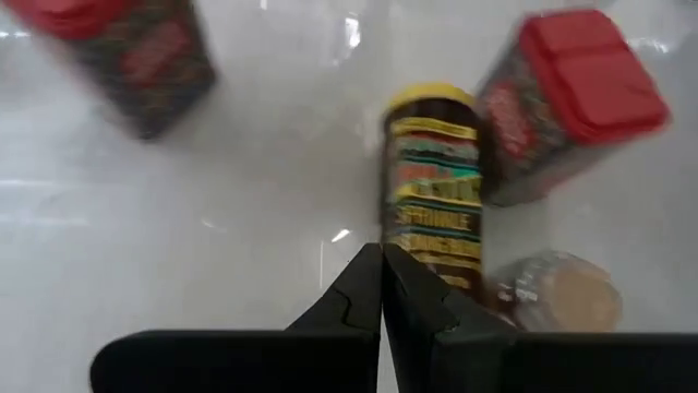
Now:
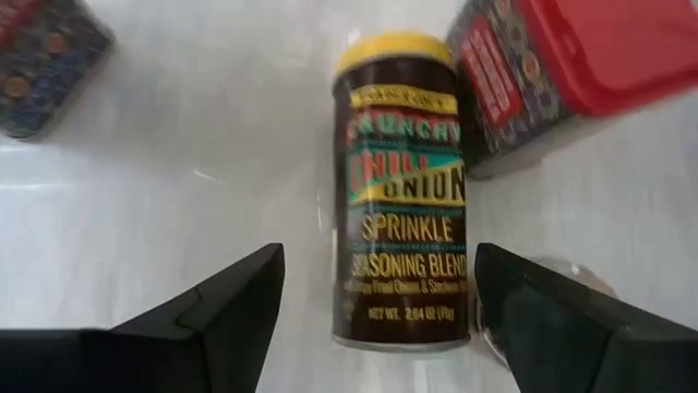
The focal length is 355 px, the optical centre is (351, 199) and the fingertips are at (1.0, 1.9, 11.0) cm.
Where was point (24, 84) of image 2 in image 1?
[162, 98]
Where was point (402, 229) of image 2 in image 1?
[430, 218]
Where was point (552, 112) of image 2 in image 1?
[558, 141]
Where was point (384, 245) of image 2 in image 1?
[414, 227]
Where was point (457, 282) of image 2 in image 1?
[472, 261]
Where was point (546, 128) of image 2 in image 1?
[554, 153]
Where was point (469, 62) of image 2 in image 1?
[493, 111]
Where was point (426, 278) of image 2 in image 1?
[447, 255]
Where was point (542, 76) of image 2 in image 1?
[550, 117]
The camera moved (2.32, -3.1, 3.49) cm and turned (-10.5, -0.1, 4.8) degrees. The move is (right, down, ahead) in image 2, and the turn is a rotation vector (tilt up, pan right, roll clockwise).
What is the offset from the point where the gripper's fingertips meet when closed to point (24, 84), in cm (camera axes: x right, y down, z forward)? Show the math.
Same point in image 1: (162, 98)
Lens distortion: small
Corrected for the turn = (162, 98) rotated by (10.5, 0.1, -4.8) degrees = (139, 41)
Parallax in x = 139 - 24 = 115 px
Pixels from centre = 139 - 351 = -212 px
Depth = (focal length * move right - pixels from centre * move ahead) / parallax = (355 * 2.32 - (-212) * 3.49) / 115 = (823.6 - (-739.88)) / 115 = 1563.48 / 115 = 13.6 cm
Right of the camera ≈ -12.7 cm
Down from the camera ≈ -4.5 cm
Offset = (right, down, depth) - fingertips = (-12.7, -4.5, 13.6) - (1.0, 1.9, 11.0) = (-13.7, -6.4, 2.6) cm
Is that point where the fingertips would close? no
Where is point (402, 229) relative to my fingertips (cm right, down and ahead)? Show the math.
Same point in image 1: (430, 218)
Lens distortion: small
Corrected for the turn = (430, 218) rotated by (10.5, 0.1, -4.8) degrees = (430, 146)
Parallax in y = 146 - 229 = -83 px
Pixels from centre = 146 - 199 = -53 px
Depth = (focal length * move down - pixels from centre * move ahead) / parallax = (355 * (-3.1) - (-53) * 3.49) / (-83) = (-1100.5 - (-184.97)) / (-83) = -915.53 / (-83) = 11.0 cm
Right of the camera = (x - centre x) * depth / focal length = (402 - 351) * 11.0 / 355 = 1.6 cm
Down from the camera = (y - centre y) * depth / focal length = (229 - 199) * 11.0 / 355 = 0.9 cm
Offset = (right, down, depth) - fingertips = (1.6, 0.9, 11.0) - (1.0, 1.9, 11.0) = (0.6, -1.0, 0.0) cm
Is that point where the fingertips would close? yes
